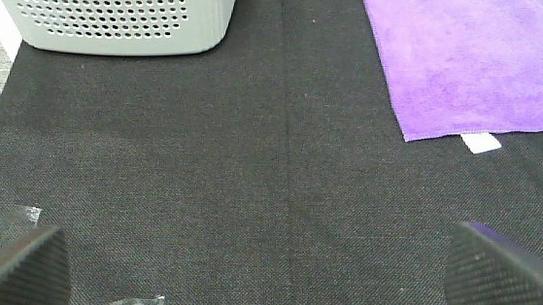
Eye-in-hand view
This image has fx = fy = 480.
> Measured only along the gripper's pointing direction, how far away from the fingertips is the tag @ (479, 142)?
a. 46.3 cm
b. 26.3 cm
b
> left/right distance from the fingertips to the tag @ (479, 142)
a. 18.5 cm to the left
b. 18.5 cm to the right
b
